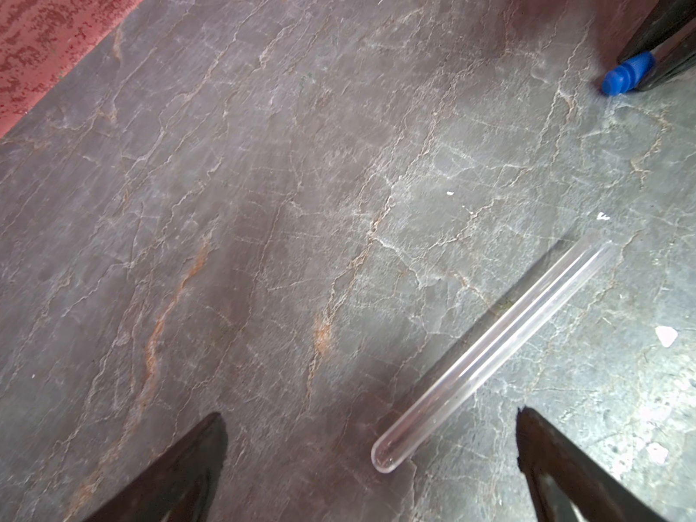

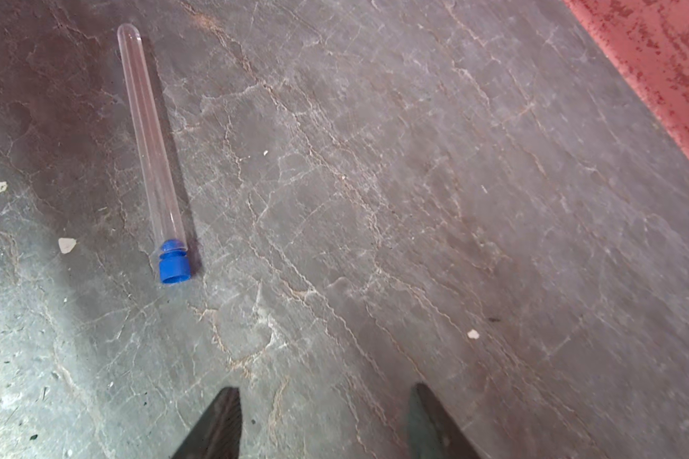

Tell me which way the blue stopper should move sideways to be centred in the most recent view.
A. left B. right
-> B.
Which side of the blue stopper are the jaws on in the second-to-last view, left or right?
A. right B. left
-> B.
